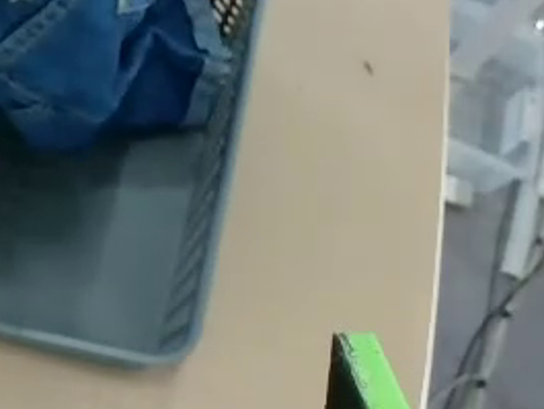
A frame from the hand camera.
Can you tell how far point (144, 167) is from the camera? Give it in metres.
~0.539 metres.
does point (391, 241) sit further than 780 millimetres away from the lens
No.
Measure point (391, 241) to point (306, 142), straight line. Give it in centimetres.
~10.0 centimetres.
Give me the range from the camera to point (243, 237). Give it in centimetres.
~54.5 centimetres.
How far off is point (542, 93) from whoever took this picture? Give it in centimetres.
~169.6 centimetres.
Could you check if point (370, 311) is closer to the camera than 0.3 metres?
No.
